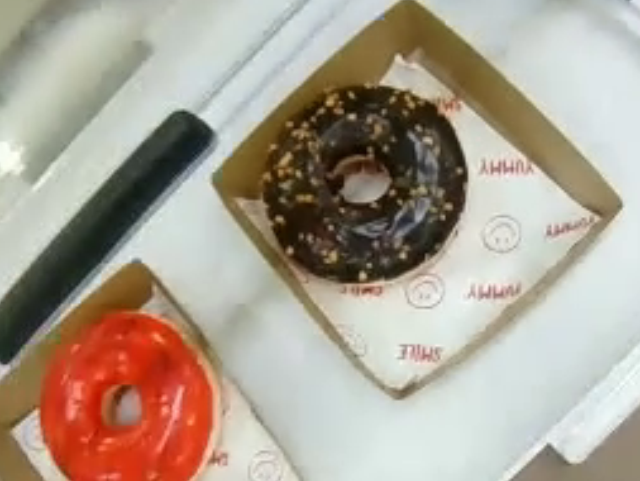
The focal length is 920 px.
real distance the chocolate donut @ x=390, y=130 to the red-glazed donut @ x=147, y=459 = 186 millimeters
the chocolate donut @ x=390, y=130 measured width = 94 millimeters
